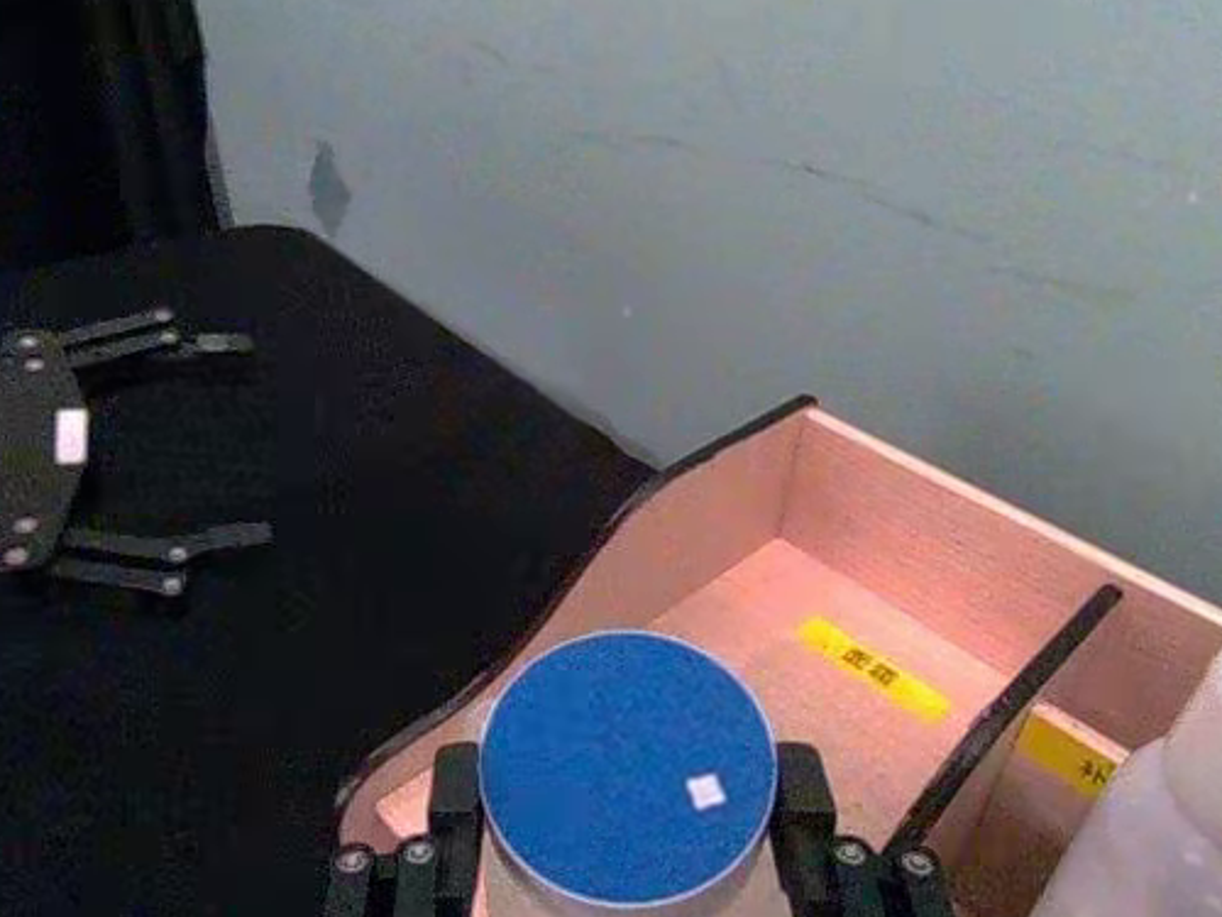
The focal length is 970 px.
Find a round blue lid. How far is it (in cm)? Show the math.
Pixel: (629, 766)
Opposite edges: (480, 770), (775, 770)
Size in pixels = 775 - 480 = 295 px
Actual size ≈ 4.5 cm
Depth = focal length · actual size / size in pixels = 970 · 4.5 / 295 = 14.8 cm
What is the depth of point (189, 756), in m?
0.360
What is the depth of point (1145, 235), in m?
0.296
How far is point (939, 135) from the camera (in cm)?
33.7
